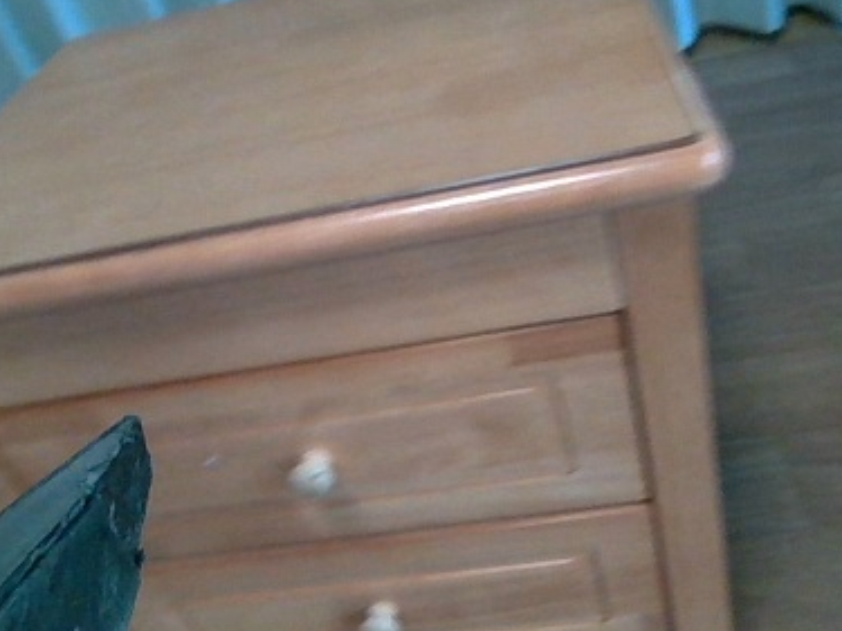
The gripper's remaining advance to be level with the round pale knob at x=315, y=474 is 29.9 cm.
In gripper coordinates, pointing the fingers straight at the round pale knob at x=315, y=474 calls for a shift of 7.1 cm to the left and 30.5 cm down.
